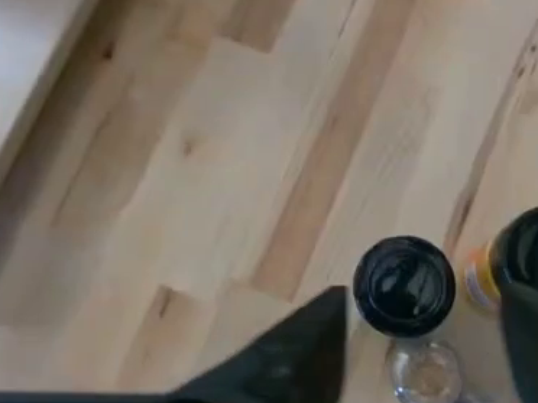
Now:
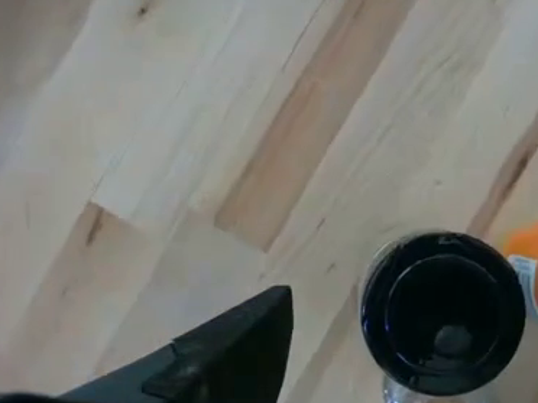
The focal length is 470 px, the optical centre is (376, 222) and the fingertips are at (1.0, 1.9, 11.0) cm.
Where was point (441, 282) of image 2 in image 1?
[401, 264]
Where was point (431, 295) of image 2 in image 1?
[396, 274]
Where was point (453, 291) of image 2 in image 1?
[410, 268]
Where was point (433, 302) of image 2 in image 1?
[399, 277]
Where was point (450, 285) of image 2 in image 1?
[407, 265]
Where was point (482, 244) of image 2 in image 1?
[423, 239]
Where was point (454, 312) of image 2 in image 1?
[413, 281]
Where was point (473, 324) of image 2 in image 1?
[427, 286]
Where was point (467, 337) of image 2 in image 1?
[424, 295]
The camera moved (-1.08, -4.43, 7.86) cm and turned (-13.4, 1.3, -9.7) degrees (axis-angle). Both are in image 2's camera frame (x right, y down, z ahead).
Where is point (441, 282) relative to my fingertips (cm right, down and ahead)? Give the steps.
Same point in image 1: (401, 264)
Lens distortion: small
Without the rotation = (401, 264) rotated by (13.4, -1.3, 9.7) degrees = (392, 157)
Shift in y = 157 - 282 = -125 px
Pixels from centre = 157 - 222 = -65 px
Depth = (focal length × move down - pixels from centre × move ahead) / shift = (470 × (-4.43) - (-65) × 7.86) / (-125) = (-2082.1 - (-510.9)) / (-125) = -1571.2 / (-125) = 12.6 cm
Right of the camera = (x - centre x) × depth / focal length = (441 - 376) × 12.6 / 470 = 1.7 cm
Down from the camera = (y - centre y) × depth / focal length = (282 - 222) × 12.6 / 470 = 1.6 cm
From the fingertips = (right, down, depth) - fingertips = (1.7, 1.6, 12.6) - (1.0, 1.9, 11.0) = (0.7, -0.3, 1.6) cm
If I closed now, would that point be between the fingertips? no
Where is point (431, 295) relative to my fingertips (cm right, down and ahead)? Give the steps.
Same point in image 1: (396, 274)
Lens distortion: small
Without the rotation = (396, 274) rotated by (13.4, -1.3, 9.7) degrees = (386, 166)
Shift in y = 166 - 295 = -129 px
Pixels from centre = 166 - 222 = -56 px
Depth = (focal length × move down - pixels from centre × move ahead) / shift = (470 × (-4.43) - (-56) × 7.86) / (-129) = (-2082.1 - (-440.16)) / (-129) = -1641.94 / (-129) = 12.7 cm
Right of the camera = (x - centre x) × depth / focal length = (431 - 376) × 12.7 / 470 = 1.5 cm
Down from the camera = (y - centre y) × depth / focal length = (295 - 222) × 12.7 / 470 = 2.0 cm
From the fingertips = (right, down, depth) - fingertips = (1.5, 2.0, 12.7) - (1.0, 1.9, 11.0) = (0.5, 0.1, 1.7) cm
If I closed now, would that point be between the fingertips? no
